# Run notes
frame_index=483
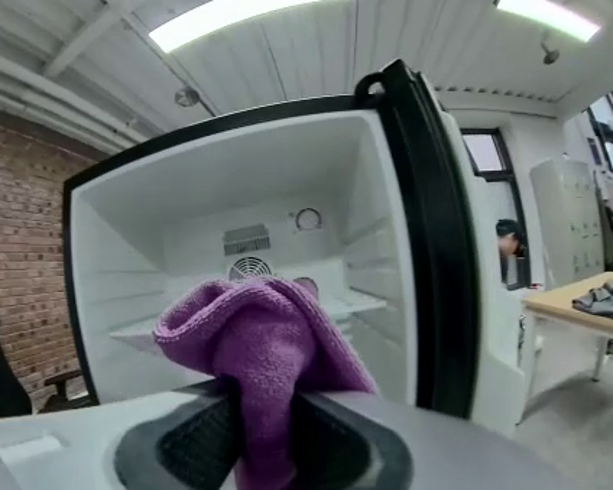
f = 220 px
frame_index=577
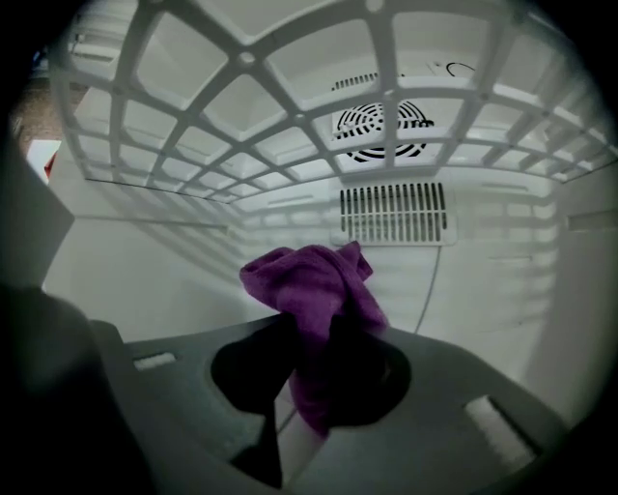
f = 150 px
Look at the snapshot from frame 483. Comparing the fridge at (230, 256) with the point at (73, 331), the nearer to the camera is the point at (73, 331).
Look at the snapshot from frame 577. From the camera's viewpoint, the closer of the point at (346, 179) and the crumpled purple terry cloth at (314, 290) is the crumpled purple terry cloth at (314, 290).
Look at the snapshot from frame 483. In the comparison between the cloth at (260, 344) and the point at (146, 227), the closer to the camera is the cloth at (260, 344).
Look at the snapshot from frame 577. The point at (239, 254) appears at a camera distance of 6.8 inches.
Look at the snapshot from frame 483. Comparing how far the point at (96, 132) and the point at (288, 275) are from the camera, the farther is the point at (96, 132).
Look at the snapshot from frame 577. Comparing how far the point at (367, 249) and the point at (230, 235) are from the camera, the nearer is the point at (367, 249).
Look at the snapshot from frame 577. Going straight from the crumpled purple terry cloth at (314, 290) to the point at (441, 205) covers 4.5 inches.
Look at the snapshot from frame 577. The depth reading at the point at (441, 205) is 3.5 inches.
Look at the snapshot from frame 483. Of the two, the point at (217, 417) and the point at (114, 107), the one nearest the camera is the point at (217, 417).
